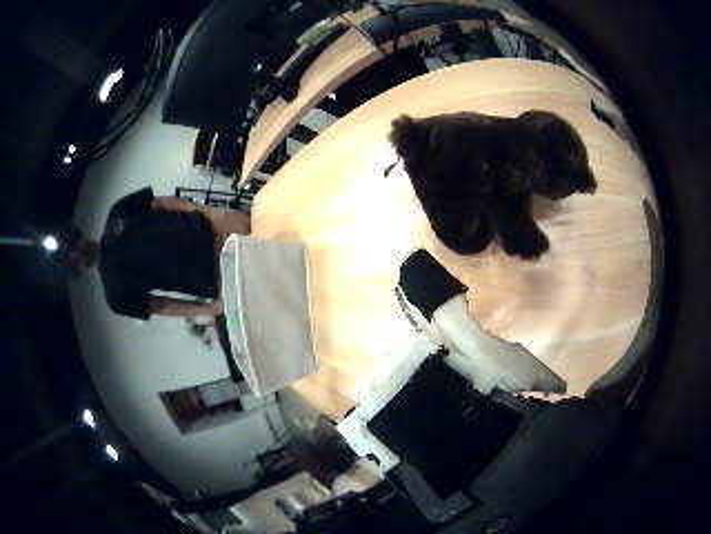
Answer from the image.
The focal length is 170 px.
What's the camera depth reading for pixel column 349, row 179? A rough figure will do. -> In camera coordinates, pixel column 349, row 179 has a depth of 29 cm.
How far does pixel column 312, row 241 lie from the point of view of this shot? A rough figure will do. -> Along the camera's viewing axis, pixel column 312, row 241 is 37 cm out.
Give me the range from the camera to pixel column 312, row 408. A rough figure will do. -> Seen from the camera, pixel column 312, row 408 lies at a depth of 185 cm.
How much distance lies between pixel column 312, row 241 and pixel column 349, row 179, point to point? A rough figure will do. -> Measured in 3D, the distance from pixel column 312, row 241 to pixel column 349, row 179 is 16 cm.
